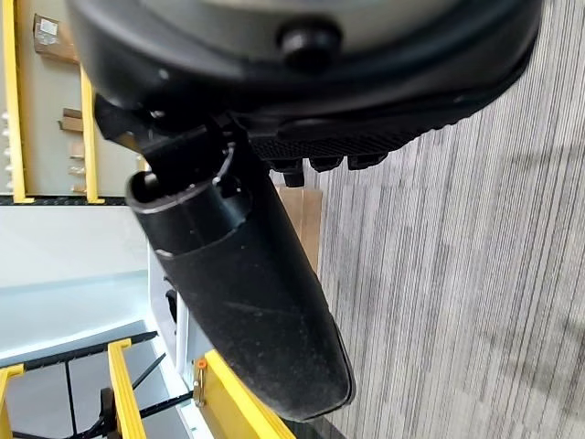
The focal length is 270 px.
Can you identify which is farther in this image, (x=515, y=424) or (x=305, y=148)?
(x=515, y=424)

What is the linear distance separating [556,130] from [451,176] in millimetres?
184

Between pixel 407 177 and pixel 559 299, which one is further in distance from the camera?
pixel 407 177

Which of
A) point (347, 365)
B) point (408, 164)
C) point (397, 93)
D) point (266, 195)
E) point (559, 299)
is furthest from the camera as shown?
point (408, 164)

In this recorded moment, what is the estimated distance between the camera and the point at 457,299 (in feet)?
2.017

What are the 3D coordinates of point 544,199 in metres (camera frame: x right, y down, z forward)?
(0.445, -0.051, 0.486)

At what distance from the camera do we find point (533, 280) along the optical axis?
1.651 feet

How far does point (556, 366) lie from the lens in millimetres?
480

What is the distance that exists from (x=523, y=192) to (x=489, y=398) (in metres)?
0.425

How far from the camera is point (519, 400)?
1.728 ft

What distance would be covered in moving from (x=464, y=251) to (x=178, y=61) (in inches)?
26.80

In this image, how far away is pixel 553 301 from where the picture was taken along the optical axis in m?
0.481

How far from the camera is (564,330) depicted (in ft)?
1.542

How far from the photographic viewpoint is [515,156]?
1.690ft

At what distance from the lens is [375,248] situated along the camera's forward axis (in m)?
0.791

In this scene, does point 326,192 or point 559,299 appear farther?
point 326,192

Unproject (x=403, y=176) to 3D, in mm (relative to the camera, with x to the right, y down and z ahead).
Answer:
(284, -135, 707)

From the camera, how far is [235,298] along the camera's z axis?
7.5 centimetres

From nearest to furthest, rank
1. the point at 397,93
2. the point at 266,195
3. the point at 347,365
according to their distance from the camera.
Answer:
the point at 397,93 < the point at 266,195 < the point at 347,365

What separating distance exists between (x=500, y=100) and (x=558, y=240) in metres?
0.280

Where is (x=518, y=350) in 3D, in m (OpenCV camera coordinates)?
(0.433, 0.235, 0.526)

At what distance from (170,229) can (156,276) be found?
3.587 ft

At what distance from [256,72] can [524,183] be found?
2.085ft
